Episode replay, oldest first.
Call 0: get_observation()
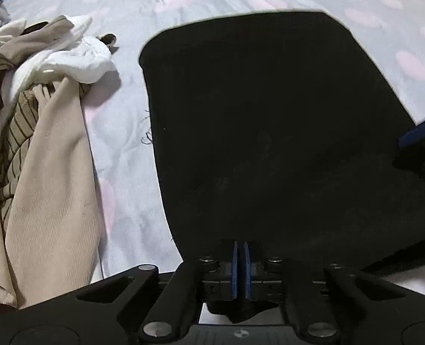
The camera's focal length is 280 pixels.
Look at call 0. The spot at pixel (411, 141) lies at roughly 177 millimetres from the camera.
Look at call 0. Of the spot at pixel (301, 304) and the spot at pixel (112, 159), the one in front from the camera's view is the spot at pixel (301, 304).
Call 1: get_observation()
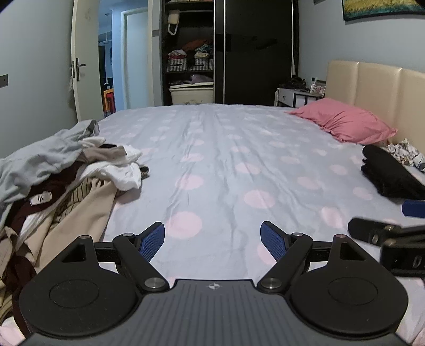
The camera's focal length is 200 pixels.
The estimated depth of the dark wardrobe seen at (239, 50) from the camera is 2080 millimetres.
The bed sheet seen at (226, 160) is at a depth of 610 millimetres.
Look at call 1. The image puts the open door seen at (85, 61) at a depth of 1560 millimetres.
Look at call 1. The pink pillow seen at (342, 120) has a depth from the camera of 896 millimetres.
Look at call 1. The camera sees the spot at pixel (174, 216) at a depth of 380 millimetres.
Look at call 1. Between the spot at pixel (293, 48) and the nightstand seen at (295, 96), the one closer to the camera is the nightstand seen at (295, 96).
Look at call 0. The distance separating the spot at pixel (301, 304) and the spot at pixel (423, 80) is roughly 420 millimetres.
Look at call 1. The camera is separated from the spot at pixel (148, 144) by 731 millimetres.
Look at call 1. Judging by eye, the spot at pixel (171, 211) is 393 millimetres from the camera.
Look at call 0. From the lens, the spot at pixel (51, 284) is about 188 millimetres away.
